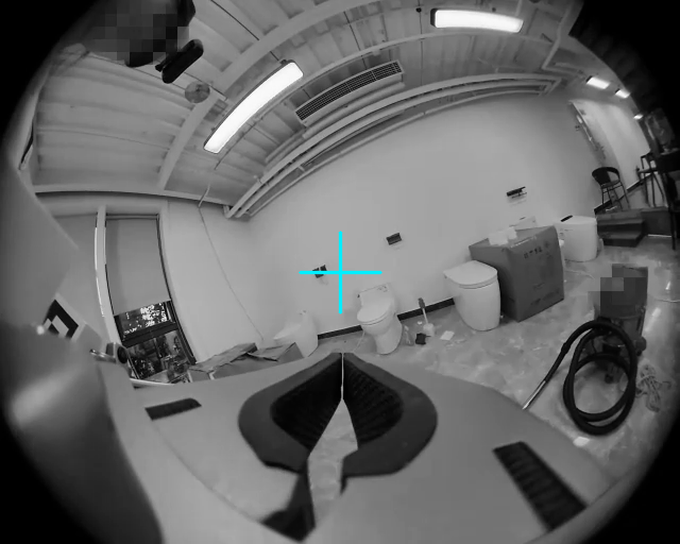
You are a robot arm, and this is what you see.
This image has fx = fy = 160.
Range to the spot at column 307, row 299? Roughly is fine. 8 ft
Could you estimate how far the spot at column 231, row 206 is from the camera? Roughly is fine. 8 ft
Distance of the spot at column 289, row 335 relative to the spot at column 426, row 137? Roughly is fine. 10 ft
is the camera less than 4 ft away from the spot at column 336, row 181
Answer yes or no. no
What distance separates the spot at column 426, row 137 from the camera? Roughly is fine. 5 ft
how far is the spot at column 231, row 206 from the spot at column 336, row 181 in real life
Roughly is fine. 6 ft
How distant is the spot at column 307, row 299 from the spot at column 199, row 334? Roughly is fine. 5 ft
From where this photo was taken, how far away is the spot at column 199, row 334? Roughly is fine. 5 ft
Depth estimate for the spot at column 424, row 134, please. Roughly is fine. 5 ft
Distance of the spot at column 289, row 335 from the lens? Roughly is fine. 6 ft
